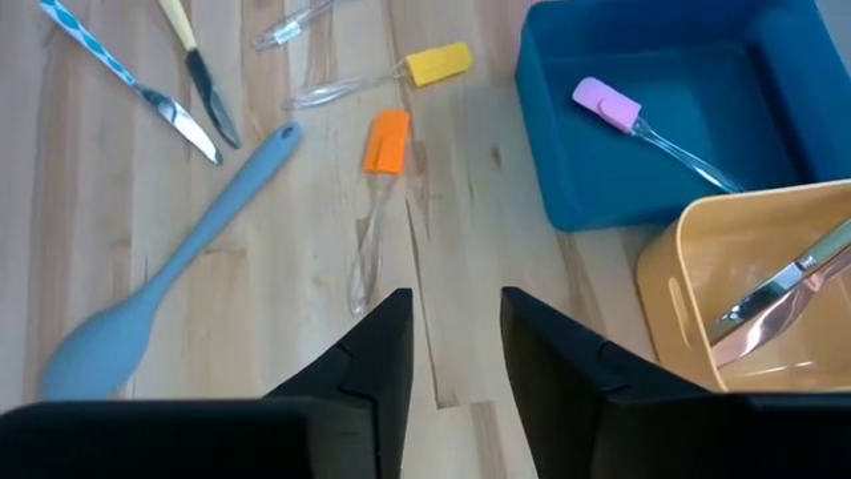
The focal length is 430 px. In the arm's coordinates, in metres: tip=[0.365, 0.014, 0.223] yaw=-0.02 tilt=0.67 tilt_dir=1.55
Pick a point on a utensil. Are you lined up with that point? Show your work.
Utensil: at (93, 363)
Going straight down, the gripper lands at: (435, 354)
Offset right in the picture ≈ -0.246 m
Offset up in the picture ≈ -0.011 m
Picture right, in the arm's axes = (cos(yaw), sin(yaw)) = (cos(-0.02), sin(-0.02)) = (1.000, -0.020)
Picture up, in the arm's axes = (-sin(yaw), cos(yaw)) = (0.020, 1.000)
Move = offset right * picture right + offset up * picture up = -0.246 * (1.000, -0.020) + (-0.011) * (0.020, 1.000) = (-0.246, -0.006) m
Target = tip + move = (0.365, 0.014) + (-0.246, -0.006) = (0.119, 0.008) m
Distance to move = sqrt((-0.246)^2 + (-0.006)^2) = 0.246 m
Lined up (within 0.02 m)? 0.246 >= 0.02, so no
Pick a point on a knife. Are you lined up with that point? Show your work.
Knife: at (173, 112)
Going straight down, the gripper lands at: (435, 354)
Offset right in the picture ≈ -0.225 m
Offset up in the picture ≈ 0.197 m
Picture right, in the arm's axes = (cos(yaw), sin(yaw)) = (cos(-0.02), sin(-0.02)) = (1.000, -0.020)
Picture up, in the arm's axes = (-sin(yaw), cos(yaw)) = (0.020, 1.000)
Move = offset right * picture right + offset up * picture up = -0.225 * (1.000, -0.020) + 0.197 * (0.020, 1.000) = (-0.221, 0.202) m
Target = tip + move = (0.365, 0.014) + (-0.221, 0.202) = (0.144, 0.216) m
Distance to move = sqrt((-0.221)^2 + 0.202^2) = 0.299 m
Lined up (within 0.02 m)? 0.299 >= 0.02, so no
